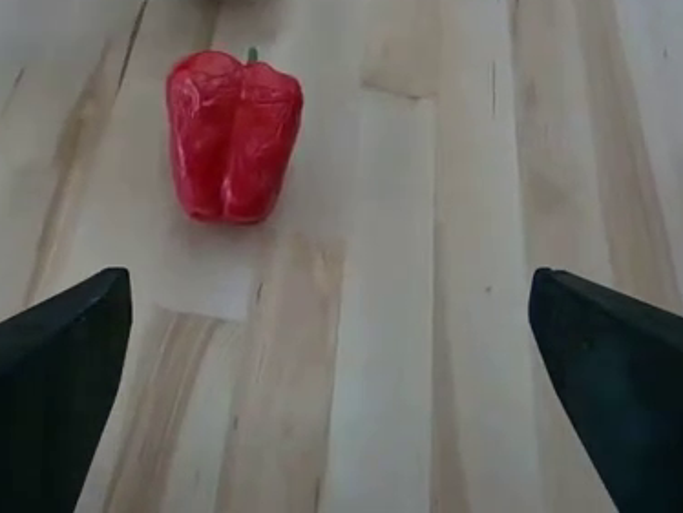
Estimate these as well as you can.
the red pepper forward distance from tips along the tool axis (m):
0.158
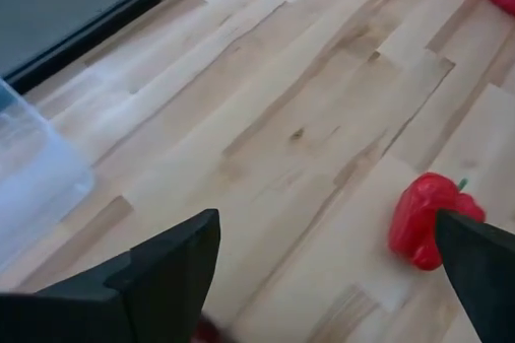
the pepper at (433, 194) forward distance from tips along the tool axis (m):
0.139
